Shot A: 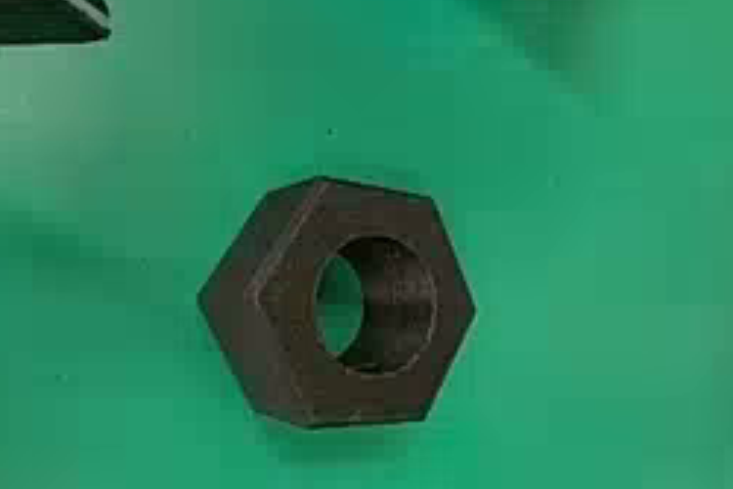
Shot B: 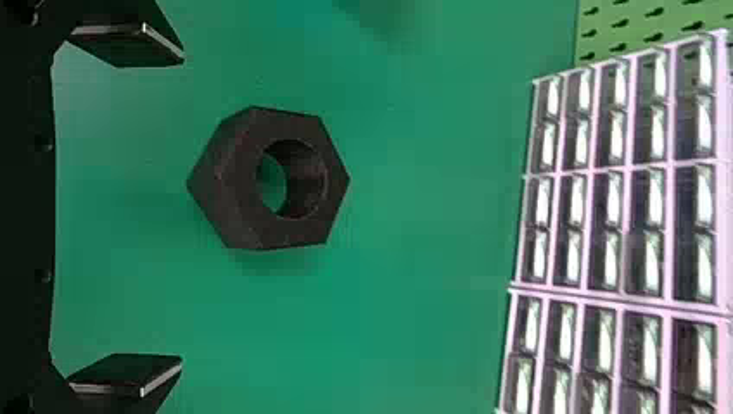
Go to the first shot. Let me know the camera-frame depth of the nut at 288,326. I'd estimate 20.2 cm.
